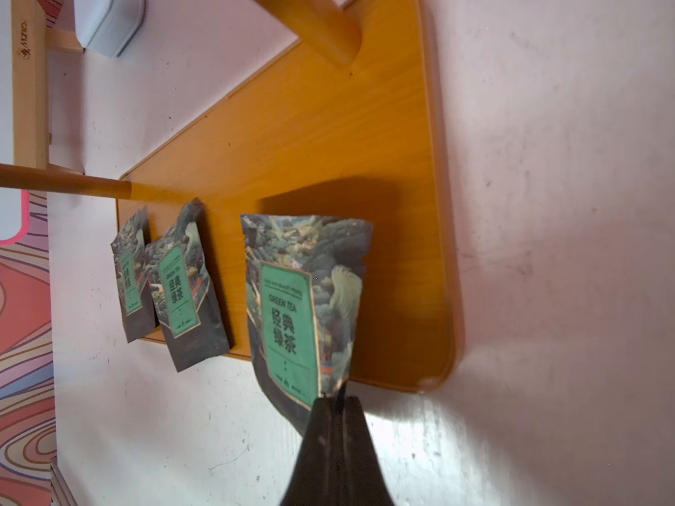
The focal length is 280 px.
which is nearer, the spot at pixel 92,273 or the spot at pixel 304,481 -> spot at pixel 304,481
which is nearer, the spot at pixel 584,106 or the spot at pixel 24,208 -> spot at pixel 584,106
What's the range from the camera to the spot at pixel 353,398, in metres? -> 0.089
depth of the spot at pixel 455,25
Report lengths in metres. -> 0.093
